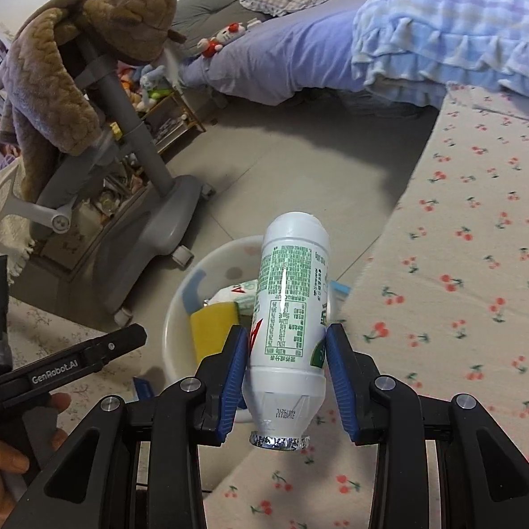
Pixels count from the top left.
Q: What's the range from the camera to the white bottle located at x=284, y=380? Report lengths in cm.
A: 9.6 cm.
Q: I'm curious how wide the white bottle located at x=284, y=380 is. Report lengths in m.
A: 0.031 m.
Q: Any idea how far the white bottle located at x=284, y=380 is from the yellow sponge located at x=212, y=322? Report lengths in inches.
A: 6.9 in.
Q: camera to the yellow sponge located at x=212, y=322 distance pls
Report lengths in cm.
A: 25.6 cm.
